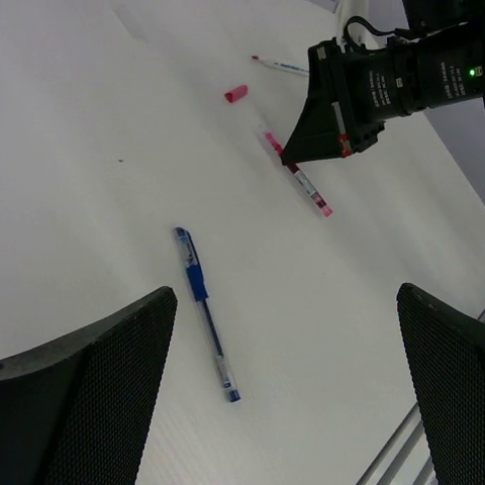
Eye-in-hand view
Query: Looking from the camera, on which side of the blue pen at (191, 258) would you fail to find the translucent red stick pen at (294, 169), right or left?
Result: Left
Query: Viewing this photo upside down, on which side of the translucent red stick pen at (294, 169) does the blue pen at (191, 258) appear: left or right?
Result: Right
